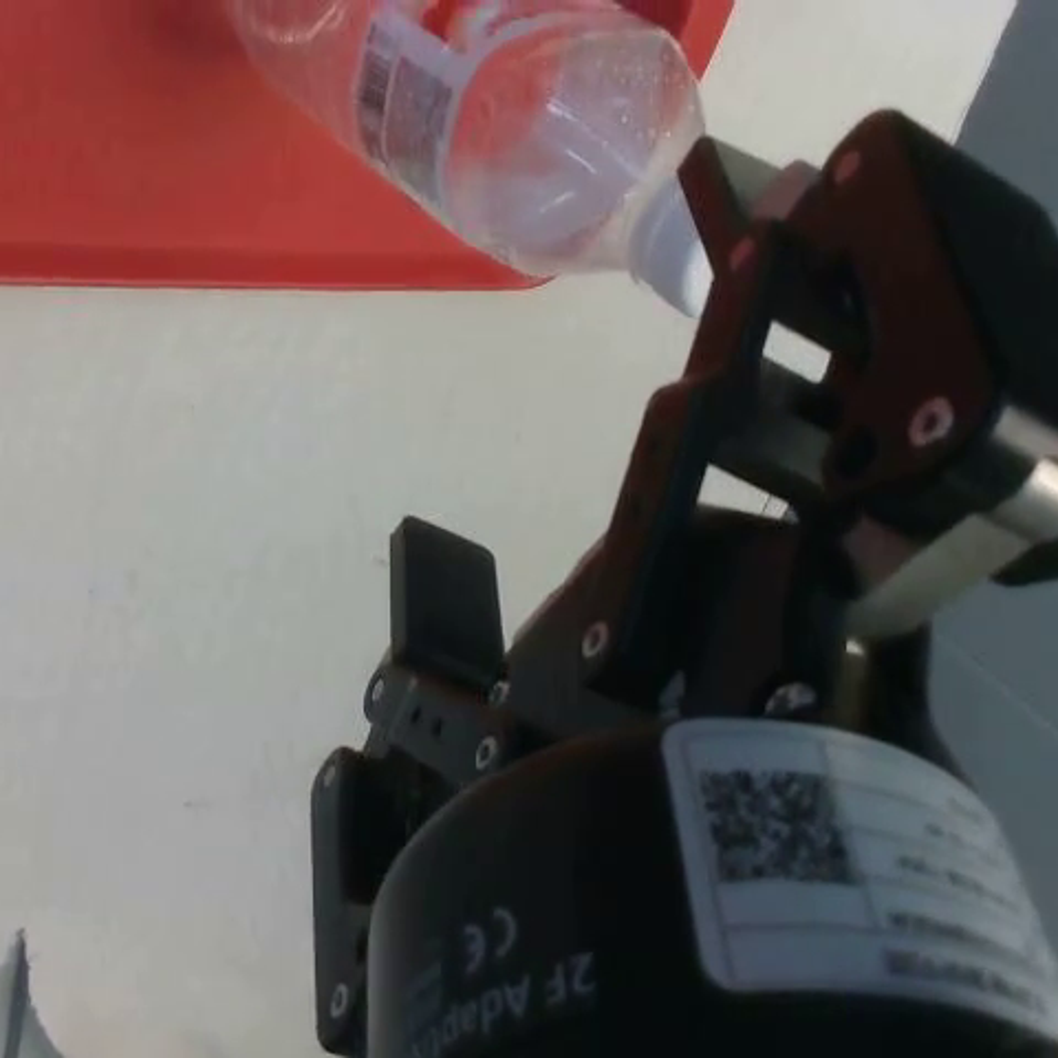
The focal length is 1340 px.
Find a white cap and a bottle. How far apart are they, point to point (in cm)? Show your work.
White cap: pixel (666, 254), depth ≈ 30.2 cm
Bottle: pixel (541, 122), depth ≈ 32.2 cm
Gap in the image plane ≈ 4.5 cm
Depth gap = 32.2 - 30.2 = 2.0 cm
Total distance = sqrt(gap in the image plane^2 + depth gap^2) = sqrt(4.5^2 + 2.0^2) = 4.9 cm
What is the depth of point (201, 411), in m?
0.540
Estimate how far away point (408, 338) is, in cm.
57.3
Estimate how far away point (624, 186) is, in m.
0.323
